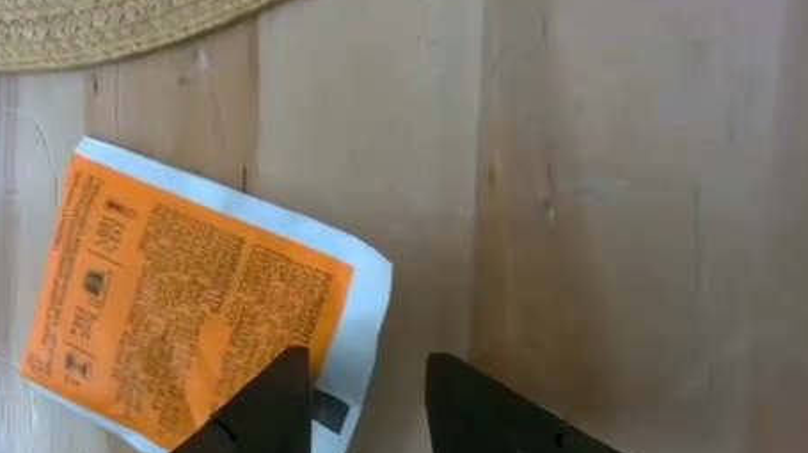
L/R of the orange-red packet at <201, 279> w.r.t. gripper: Left.
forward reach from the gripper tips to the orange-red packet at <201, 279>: 0.6 in.
